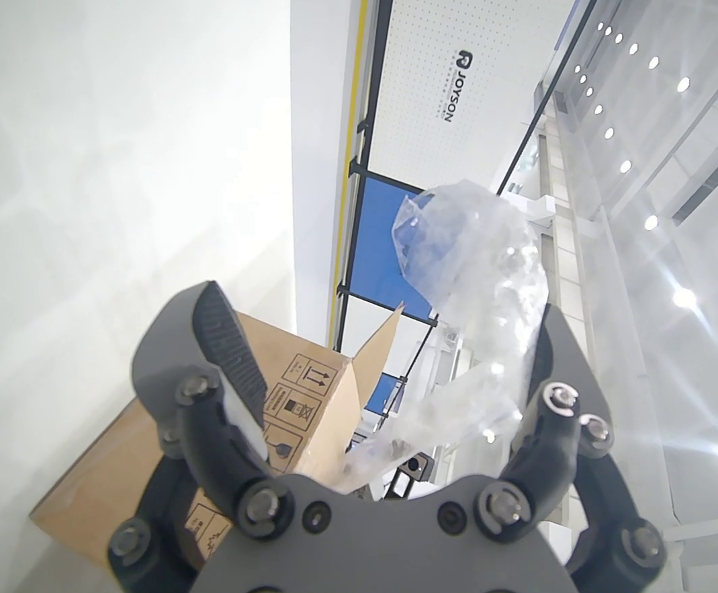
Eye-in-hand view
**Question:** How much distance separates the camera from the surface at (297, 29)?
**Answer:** 127.7 cm.

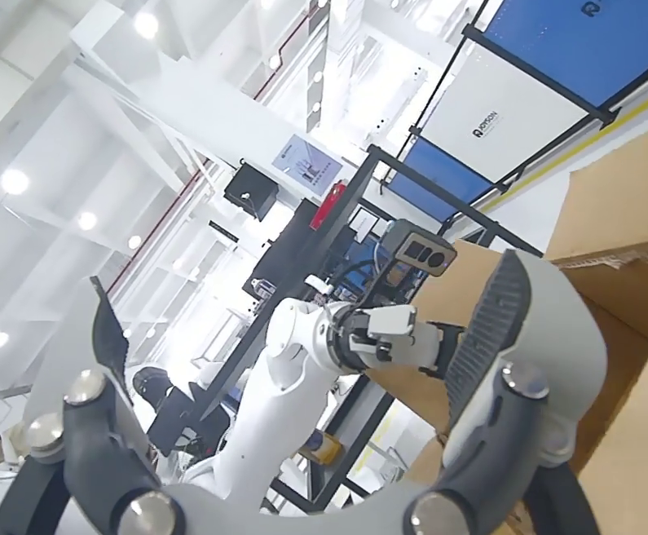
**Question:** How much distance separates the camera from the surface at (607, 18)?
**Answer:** 195.8 cm.

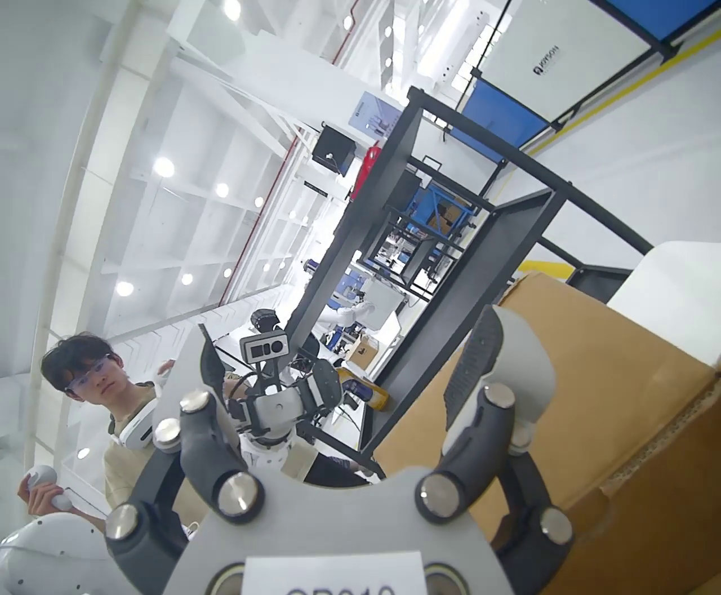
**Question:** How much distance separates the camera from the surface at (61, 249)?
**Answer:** 327.7 cm.

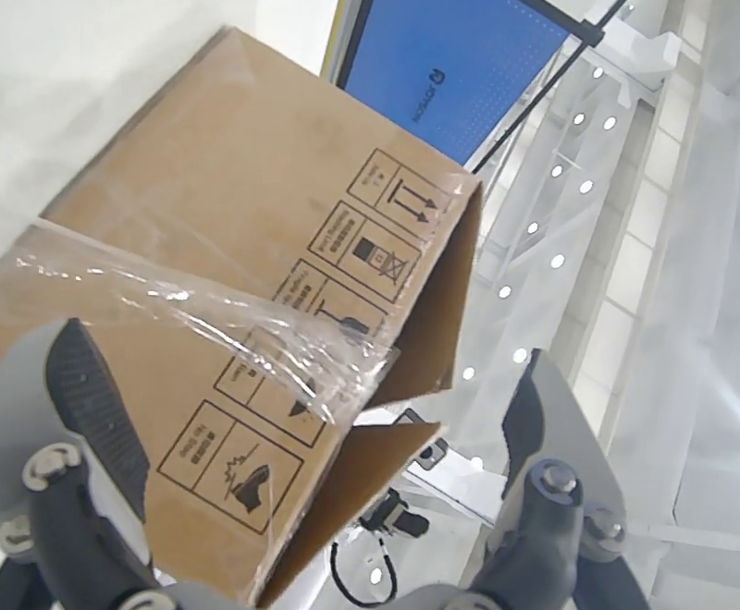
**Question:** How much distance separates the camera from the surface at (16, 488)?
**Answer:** 7.0 cm.

